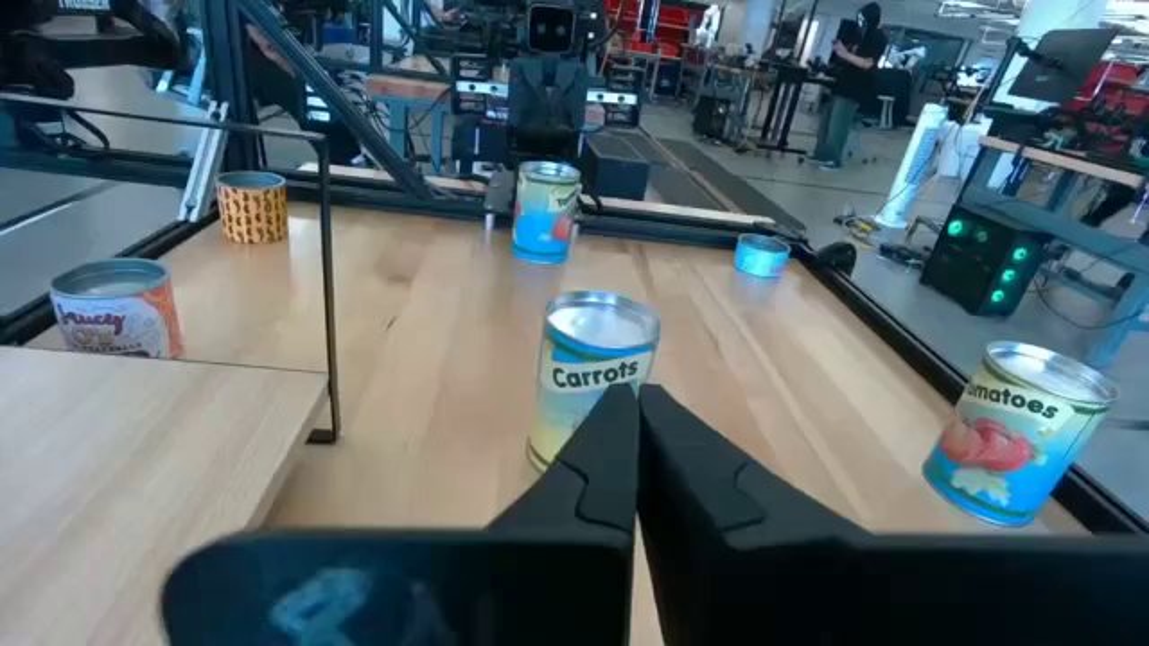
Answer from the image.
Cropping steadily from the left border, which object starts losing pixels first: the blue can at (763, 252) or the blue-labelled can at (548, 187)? The blue-labelled can
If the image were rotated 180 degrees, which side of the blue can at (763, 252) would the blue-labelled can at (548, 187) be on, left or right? Right
